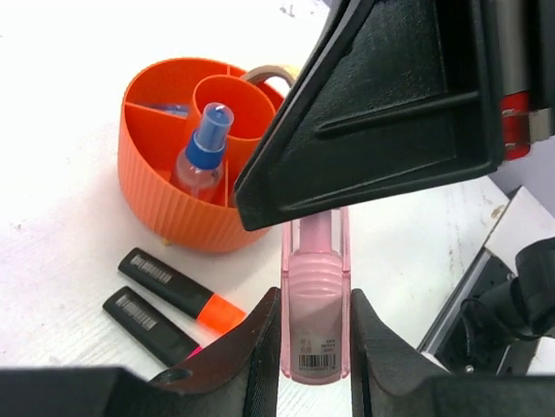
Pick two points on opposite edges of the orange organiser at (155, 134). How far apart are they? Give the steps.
True span ≈ 15.7 cm
Edges: (184, 244), (207, 60)
Span in the image = √((207 − 184)² + (244 − 60)²) = 185 px
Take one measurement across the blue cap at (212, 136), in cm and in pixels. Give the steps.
True span ≈ 1.8 cm
Edges: (197, 130), (225, 142)
Span in the image = √((225 − 197)² + (142 − 130)²) = 30 px
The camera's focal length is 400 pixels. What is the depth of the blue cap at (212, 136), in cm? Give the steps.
Depth = focal length × true span / span in the image = 400 × 1.8 / 30 = 24.0 cm
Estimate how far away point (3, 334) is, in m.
0.265
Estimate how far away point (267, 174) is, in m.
0.123
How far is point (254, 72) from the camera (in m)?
0.332
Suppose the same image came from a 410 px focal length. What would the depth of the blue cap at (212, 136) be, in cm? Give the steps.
Depth = focal length × true span / span in the image = 410 × 1.8 / 30 = 24.6 cm
